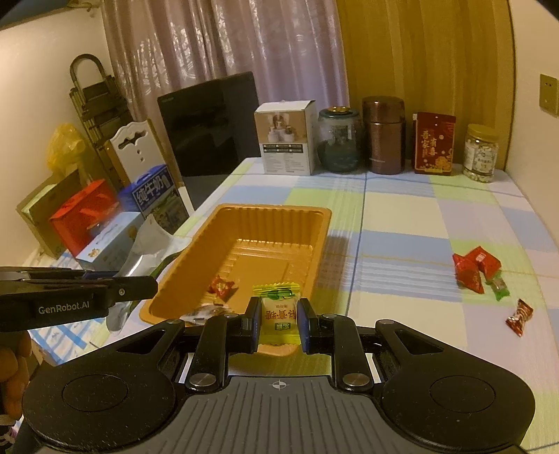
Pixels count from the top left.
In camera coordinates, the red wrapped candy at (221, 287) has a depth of 0.396 m.
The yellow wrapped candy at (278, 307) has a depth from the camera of 0.142 m.
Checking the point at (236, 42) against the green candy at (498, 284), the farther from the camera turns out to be the point at (236, 42).
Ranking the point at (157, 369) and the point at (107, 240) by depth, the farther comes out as the point at (107, 240).
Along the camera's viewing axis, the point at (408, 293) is 0.345 m out.
